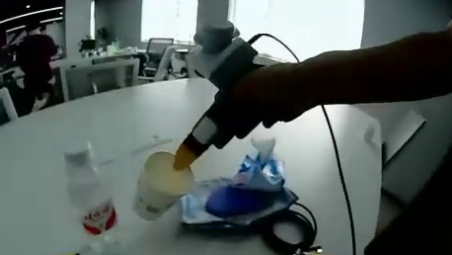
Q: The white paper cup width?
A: 0.050 metres
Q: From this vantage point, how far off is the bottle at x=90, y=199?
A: 0.198 metres
